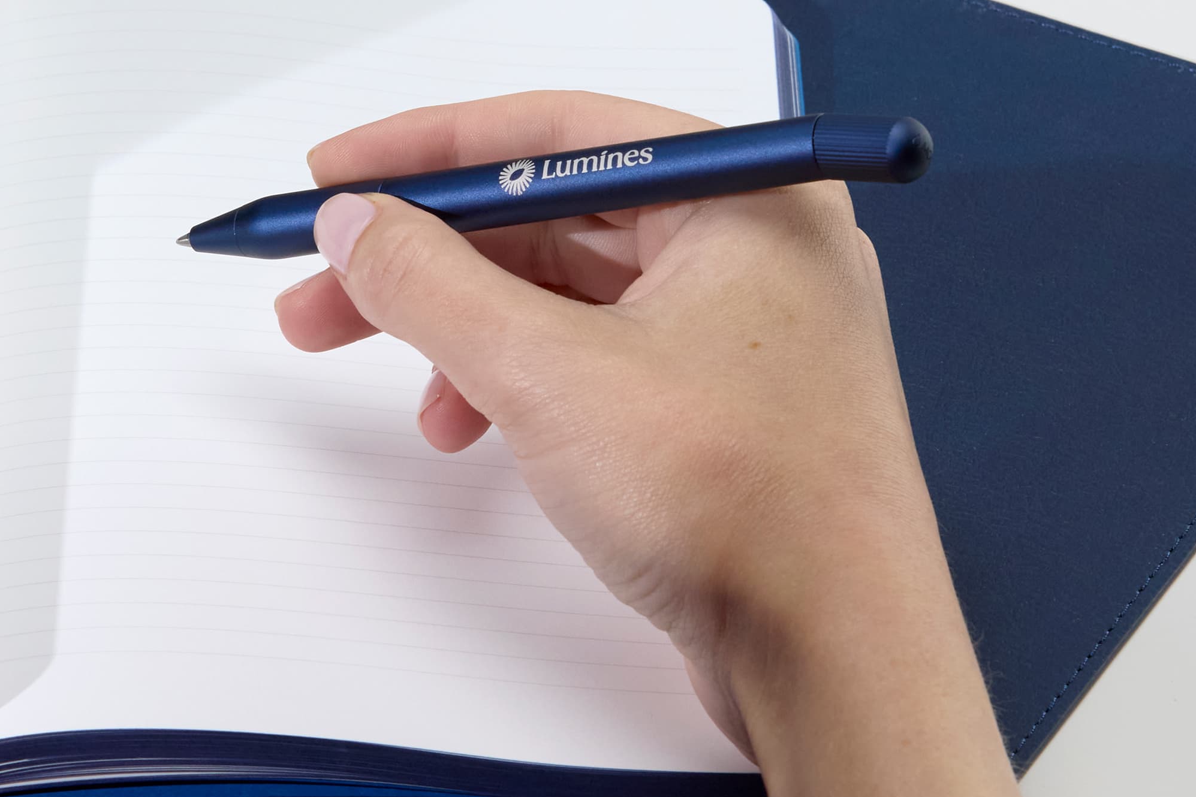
How much length does the blue pen have?
A) 0.131 m
B) 0.222 m
=> A) 0.131 m
Hey, how wide's the blue pen?
A) 0.011 m
B) 0.023 m
=> A) 0.011 m
What is the depth value of the blue pen?
A) 0.456 m
B) 0.322 m
C) 0.644 m
D) 0.228 m
=> A) 0.456 m
